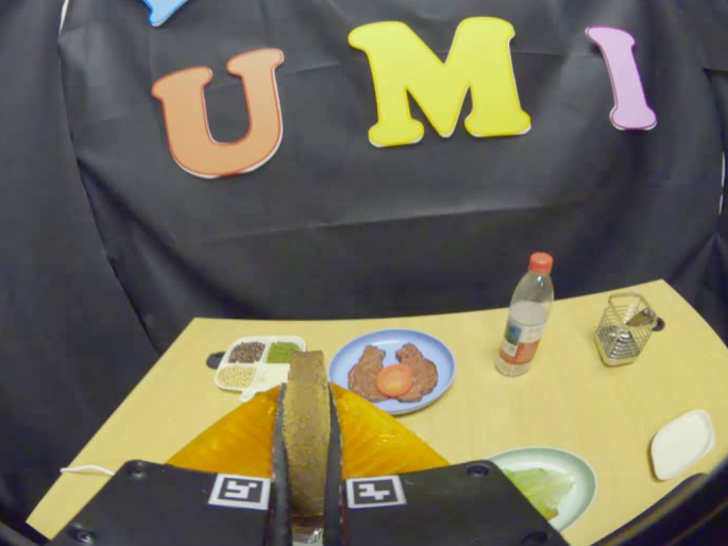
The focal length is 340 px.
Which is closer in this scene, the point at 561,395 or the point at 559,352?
the point at 561,395

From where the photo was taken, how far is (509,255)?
2.529 feet

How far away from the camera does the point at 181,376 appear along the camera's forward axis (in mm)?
558

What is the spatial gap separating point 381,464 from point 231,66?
2.692 ft

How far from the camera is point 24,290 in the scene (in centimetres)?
48.5

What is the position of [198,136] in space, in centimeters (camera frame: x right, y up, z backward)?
(-36.9, 35.1, -65.0)

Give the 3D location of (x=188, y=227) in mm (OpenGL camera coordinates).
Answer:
(-421, 119, -744)

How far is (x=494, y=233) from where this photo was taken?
74.5 centimetres

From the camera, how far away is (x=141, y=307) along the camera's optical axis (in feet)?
2.769

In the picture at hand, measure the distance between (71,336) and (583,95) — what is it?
1.422m

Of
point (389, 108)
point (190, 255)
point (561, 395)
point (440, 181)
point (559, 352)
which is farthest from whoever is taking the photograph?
point (190, 255)

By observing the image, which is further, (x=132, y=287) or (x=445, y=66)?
(x=132, y=287)

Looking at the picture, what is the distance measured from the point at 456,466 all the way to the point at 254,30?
852 millimetres

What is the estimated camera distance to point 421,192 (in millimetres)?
719

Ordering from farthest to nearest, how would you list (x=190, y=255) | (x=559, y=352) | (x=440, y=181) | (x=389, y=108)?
(x=190, y=255), (x=440, y=181), (x=389, y=108), (x=559, y=352)

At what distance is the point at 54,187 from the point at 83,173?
0.103 meters

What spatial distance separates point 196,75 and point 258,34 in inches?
7.23

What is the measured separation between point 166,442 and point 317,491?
0.488m

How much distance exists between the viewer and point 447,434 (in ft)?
1.398

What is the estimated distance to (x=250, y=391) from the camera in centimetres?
52.0

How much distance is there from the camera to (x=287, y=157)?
69.0cm

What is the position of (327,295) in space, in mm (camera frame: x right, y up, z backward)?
(-87, -65, -839)

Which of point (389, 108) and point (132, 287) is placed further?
point (132, 287)
